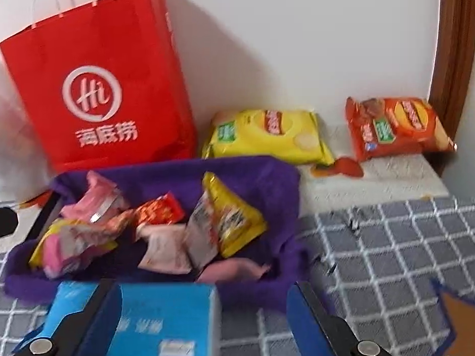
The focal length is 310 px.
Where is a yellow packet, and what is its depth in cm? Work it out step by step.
Pixel: (288, 136)
Edge pixels: (211, 135), (321, 138)
Size in the image = sqrt((321 - 211)^2 + (138 - 135)^2) = 110 px
Actual size: about 16.5 cm
Distance from the camera = focal length * actual size / size in the image = 310 * 16.5 / 110 = 46.5 cm
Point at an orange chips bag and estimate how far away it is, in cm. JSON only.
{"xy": [384, 127], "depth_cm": 42.2}
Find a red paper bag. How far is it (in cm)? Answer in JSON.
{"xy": [97, 77], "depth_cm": 36.3}
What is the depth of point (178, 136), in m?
0.421
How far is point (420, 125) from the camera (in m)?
0.411
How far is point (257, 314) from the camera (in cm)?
28.6
